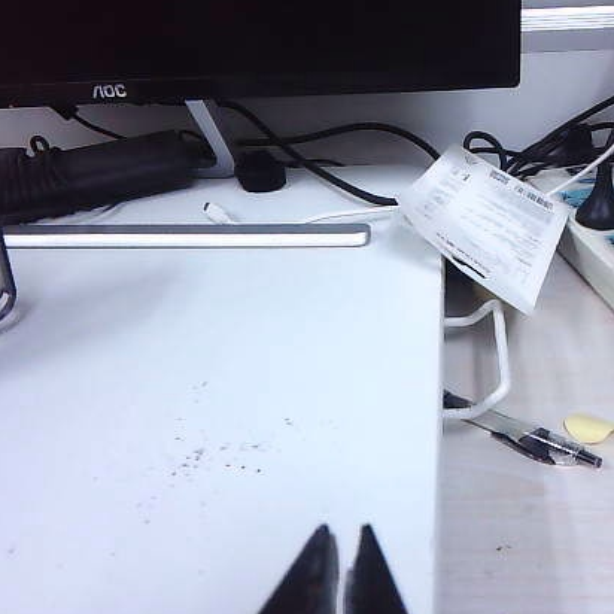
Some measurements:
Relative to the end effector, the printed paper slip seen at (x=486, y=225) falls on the right.
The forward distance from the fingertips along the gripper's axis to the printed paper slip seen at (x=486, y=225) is 332 mm.
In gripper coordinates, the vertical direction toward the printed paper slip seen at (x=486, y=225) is down.
